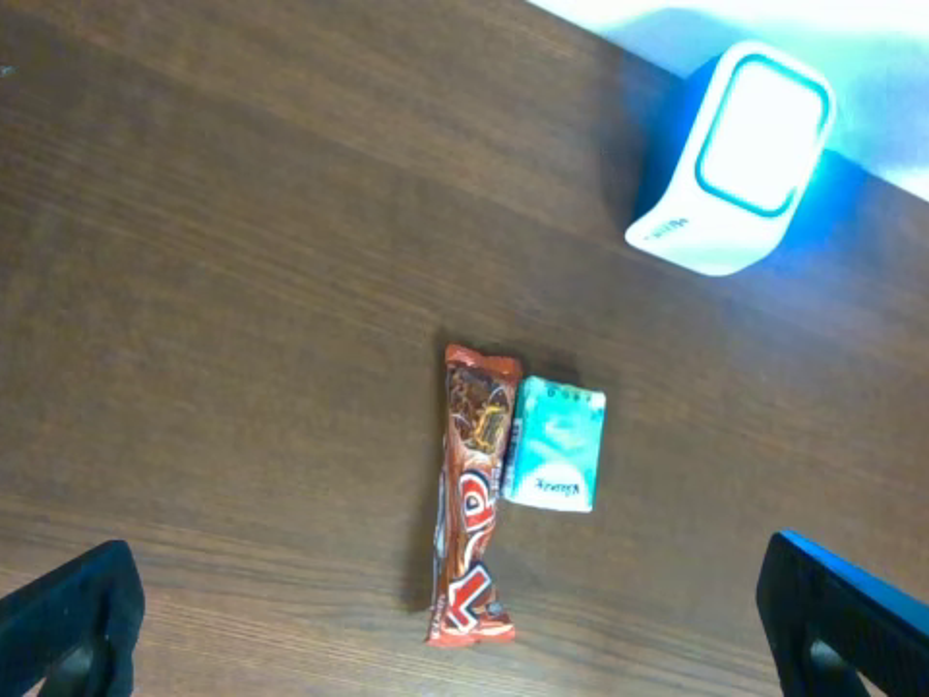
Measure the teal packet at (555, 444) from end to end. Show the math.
Physical size ≈ 7.4 cm
Edge pixels: (545, 508), (565, 386)
Size in the image = √((565 - 545)² + (508 - 386)²) = 124 px
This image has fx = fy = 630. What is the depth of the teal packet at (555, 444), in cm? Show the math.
Distance from the camera = focal length × physical size / size in the image = 630 × 7.4 / 124 = 37.6 cm
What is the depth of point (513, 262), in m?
0.416
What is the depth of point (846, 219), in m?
0.508
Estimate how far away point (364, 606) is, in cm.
36.6
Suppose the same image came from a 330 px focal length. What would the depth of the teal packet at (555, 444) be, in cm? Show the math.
Distance from the camera = focal length × physical size / size in the image = 330 × 7.4 / 124 = 19.7 cm
